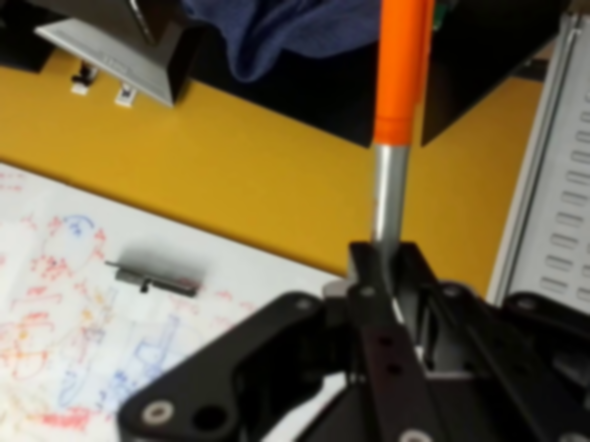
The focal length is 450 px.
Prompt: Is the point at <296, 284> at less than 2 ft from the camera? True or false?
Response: False.

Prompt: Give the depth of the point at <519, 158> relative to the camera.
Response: 4.5 ft.

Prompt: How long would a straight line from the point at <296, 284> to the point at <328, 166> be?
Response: 1.4 ft.

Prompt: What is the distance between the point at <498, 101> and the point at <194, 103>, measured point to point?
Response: 3.5 ft.

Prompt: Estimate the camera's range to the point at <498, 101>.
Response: 4.7 ft.

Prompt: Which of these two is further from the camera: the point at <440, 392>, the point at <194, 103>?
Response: The point at <194, 103>.

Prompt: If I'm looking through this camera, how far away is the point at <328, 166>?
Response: 5.1 ft.

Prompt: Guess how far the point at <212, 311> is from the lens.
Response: 4.9 ft.

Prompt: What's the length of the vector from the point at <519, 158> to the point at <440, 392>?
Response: 4.8 ft.

